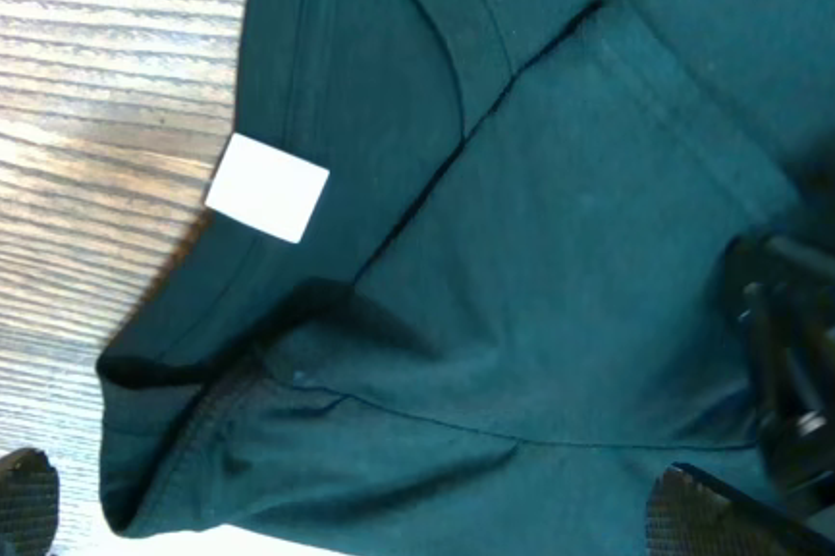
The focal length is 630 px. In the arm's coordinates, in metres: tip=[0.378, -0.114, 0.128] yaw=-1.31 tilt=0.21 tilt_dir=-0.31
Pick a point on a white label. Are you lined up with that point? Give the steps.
White label: pixel (267, 186)
Spot straight below the gripper: (312, 253)
Offset right in the picture ≈ -0.015 m
Offset up in the picture ≈ 0.025 m
Picture right, in the arm's axes = (cos(yaw), sin(yaw)) = (cos(-1.31), sin(-1.31)) = (0.258, -0.966)
Picture up, in the arm's axes = (-sin(yaw), cos(yaw)) = (0.966, 0.258)
Move = offset right · picture right + offset up · picture up = -0.015 · (0.258, -0.966) + 0.025 · (0.966, 0.258) = (0.020, 0.021) m
Goal = tip + move = (0.378, -0.114) + (0.020, 0.021) = (0.398, -0.093) m
Distance to move = √(0.020² + 0.021²) = 0.029 m
Lined up (within 0.02 m)? 0.029 ≥ 0.02, so no
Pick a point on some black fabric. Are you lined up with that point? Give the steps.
Black fabric: pixel (583, 91)
Spot straight below the gripper: (312, 253)
Offset right in the picture ≈ 0.095 m
Offset up in the picture ≈ 0.057 m
Picture right, in the arm's axes = (cos(yaw), sin(yaw)) = (cos(-1.31), sin(-1.31)) = (0.258, -0.966)
Picture up, in the arm's axes = (-sin(yaw), cos(yaw)) = (0.966, 0.258)
Move = offset right · picture right + offset up · picture up = 0.095 · (0.258, -0.966) + 0.057 · (0.966, 0.258) = (0.080, -0.077) m
Goal = tip + move = (0.378, -0.114) + (0.080, -0.077) = (0.458, -0.191) m
Distance to move = √(0.080² + (-0.077)²) = 0.111 m
Lined up (within 0.02 m)? 0.111 ≥ 0.02, so no
